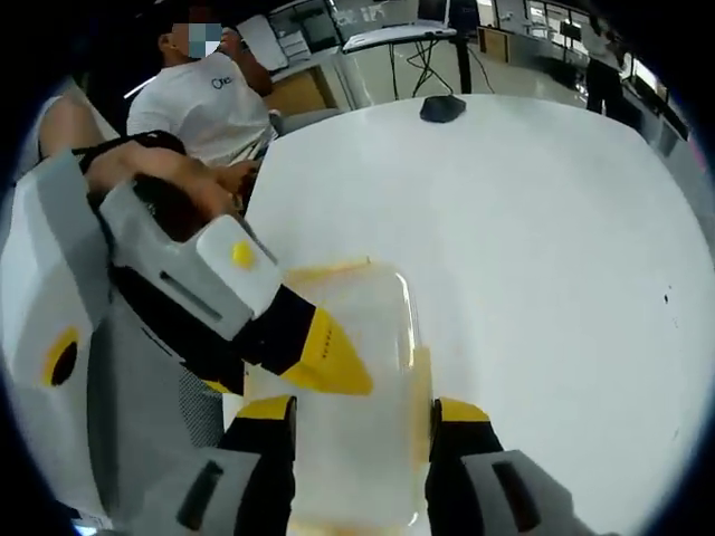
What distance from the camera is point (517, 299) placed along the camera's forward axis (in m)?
0.174

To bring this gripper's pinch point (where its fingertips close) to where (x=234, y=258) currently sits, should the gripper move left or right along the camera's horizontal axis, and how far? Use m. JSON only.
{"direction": "left", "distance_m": 0.046}

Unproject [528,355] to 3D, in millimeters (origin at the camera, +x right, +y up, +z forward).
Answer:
(143, -61, 153)

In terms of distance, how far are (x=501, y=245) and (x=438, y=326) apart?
105 millimetres

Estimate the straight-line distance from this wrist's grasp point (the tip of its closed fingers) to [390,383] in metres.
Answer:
0.059

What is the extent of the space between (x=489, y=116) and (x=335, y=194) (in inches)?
12.70

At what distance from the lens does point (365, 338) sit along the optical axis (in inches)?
7.86

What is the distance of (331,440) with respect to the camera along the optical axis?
169 millimetres

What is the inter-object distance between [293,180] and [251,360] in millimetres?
323

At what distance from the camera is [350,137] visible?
346 mm

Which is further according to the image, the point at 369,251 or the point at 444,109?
the point at 444,109

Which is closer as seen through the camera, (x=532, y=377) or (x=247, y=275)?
(x=247, y=275)

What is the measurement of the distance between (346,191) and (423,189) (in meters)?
0.097

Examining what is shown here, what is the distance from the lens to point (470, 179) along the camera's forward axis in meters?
0.242

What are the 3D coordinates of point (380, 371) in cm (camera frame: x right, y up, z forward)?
(1.8, -7.3, 18.4)

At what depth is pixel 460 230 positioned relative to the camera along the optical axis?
21.8 cm

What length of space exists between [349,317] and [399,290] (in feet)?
0.169

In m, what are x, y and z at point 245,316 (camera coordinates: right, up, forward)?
(-0.033, -0.010, 0.062)

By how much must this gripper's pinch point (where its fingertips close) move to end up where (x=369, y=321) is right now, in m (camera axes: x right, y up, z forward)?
(-0.002, 0.021, 0.078)

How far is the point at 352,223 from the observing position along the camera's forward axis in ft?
0.842

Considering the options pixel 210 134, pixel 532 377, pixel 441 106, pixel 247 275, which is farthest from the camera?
pixel 210 134

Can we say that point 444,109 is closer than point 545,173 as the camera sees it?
No

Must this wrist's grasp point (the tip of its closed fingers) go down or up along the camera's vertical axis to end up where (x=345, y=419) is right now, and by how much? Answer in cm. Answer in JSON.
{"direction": "down", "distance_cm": 6.0}

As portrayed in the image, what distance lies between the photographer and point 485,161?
249 mm

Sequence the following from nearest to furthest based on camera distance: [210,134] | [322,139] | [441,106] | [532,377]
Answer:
1. [532,377]
2. [441,106]
3. [322,139]
4. [210,134]

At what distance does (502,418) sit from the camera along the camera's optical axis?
0.139m

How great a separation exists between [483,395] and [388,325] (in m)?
0.102
